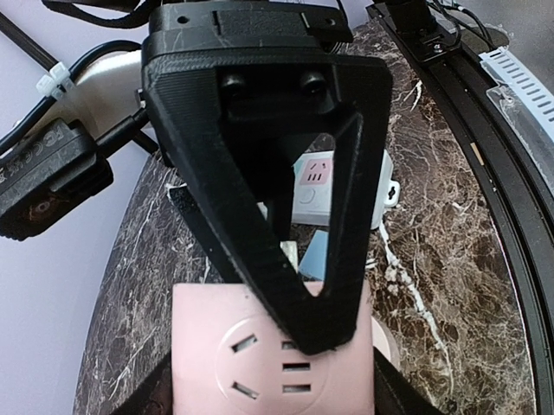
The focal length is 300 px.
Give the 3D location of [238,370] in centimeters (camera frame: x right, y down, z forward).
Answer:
(-0.8, 4.3, 7.1)

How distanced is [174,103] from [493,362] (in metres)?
0.23

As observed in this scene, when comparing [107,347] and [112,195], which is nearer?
[107,347]

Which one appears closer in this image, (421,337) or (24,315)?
(421,337)

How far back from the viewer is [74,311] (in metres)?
0.53

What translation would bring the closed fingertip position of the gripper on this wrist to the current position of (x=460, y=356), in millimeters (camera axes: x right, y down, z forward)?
(131, 50, 69)

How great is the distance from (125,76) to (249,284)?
0.08 meters

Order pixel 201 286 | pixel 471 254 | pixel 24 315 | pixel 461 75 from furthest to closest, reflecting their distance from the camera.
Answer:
pixel 24 315 → pixel 461 75 → pixel 471 254 → pixel 201 286

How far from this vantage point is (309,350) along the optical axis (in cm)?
7.0

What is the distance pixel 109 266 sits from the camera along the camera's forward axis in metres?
0.60

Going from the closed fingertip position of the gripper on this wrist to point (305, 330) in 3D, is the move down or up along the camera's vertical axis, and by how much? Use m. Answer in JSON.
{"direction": "up", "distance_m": 0.023}

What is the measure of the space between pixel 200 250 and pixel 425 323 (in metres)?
0.31

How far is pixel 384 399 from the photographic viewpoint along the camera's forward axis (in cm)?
6.9

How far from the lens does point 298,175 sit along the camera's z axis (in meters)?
0.32

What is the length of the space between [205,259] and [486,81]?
1.377ft

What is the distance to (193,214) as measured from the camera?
0.14 metres

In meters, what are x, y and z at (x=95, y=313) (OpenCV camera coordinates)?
(-0.372, 0.224, 0.533)

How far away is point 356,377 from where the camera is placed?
7.0 centimetres

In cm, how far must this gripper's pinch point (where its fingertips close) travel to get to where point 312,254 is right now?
17.2

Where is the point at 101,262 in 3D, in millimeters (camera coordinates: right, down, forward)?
(-408, 131, 636)

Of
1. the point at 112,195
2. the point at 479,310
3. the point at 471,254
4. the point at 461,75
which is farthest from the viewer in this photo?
the point at 112,195

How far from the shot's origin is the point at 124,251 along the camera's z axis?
58.9 cm

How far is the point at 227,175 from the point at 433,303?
0.20m

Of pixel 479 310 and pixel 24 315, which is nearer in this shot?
pixel 479 310

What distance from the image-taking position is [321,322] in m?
0.07

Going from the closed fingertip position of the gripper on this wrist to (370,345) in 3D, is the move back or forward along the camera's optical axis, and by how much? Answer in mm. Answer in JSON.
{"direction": "back", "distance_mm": 18}

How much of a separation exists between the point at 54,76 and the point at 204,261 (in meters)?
0.34
